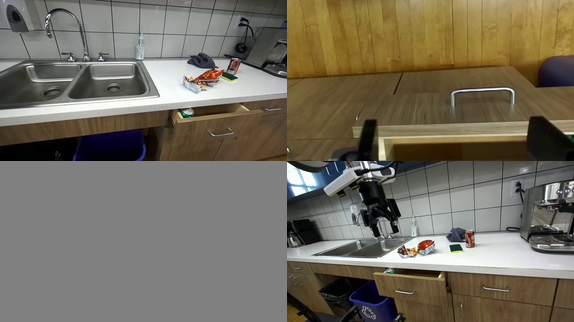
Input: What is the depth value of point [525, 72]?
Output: Roughly 1230 millimetres from the viewpoint.
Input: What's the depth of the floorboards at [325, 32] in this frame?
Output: Maybe 1192 millimetres.
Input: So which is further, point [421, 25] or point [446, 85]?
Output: Point [421, 25] is deeper.
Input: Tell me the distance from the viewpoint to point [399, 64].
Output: 1221 millimetres, roughly.
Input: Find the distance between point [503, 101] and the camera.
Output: It's roughly 558 millimetres from the lens.
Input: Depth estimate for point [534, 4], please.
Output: About 1155 millimetres from the camera.
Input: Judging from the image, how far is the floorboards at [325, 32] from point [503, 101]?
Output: The distance is about 904 millimetres.
